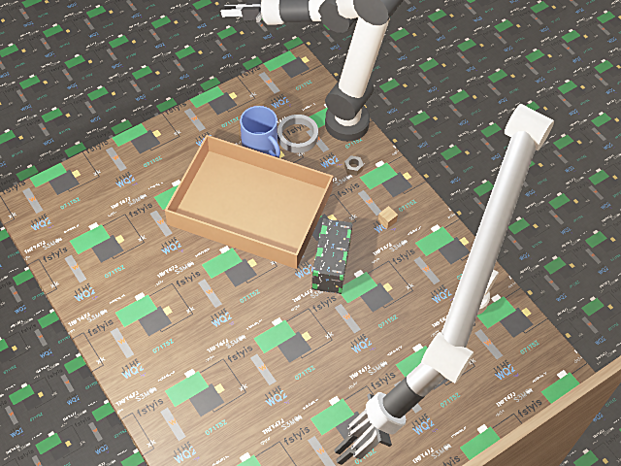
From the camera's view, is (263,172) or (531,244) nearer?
(263,172)

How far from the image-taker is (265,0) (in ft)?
7.115

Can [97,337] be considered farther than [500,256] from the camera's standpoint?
No

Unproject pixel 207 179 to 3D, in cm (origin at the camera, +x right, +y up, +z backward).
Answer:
(-23.6, 12.3, -221.9)

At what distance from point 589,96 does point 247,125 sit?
1486mm

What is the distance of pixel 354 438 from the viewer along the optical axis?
1.558 metres

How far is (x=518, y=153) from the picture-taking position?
4.957 ft

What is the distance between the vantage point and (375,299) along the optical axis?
2068 millimetres

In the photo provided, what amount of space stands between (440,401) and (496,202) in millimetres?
596

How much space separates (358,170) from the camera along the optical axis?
7.295ft

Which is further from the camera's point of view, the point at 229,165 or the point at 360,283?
the point at 229,165

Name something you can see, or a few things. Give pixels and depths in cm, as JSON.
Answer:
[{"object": "box", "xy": [332, 256], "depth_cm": 203.2}, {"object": "block", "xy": [387, 217], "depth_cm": 214.2}]

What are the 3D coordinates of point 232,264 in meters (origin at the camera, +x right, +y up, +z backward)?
(-0.169, -0.068, -2.106)

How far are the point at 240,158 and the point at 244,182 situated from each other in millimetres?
60

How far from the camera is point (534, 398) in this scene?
1.958m

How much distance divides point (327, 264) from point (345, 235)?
0.082 meters

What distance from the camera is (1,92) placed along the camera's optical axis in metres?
3.210

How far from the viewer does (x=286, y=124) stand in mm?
2297
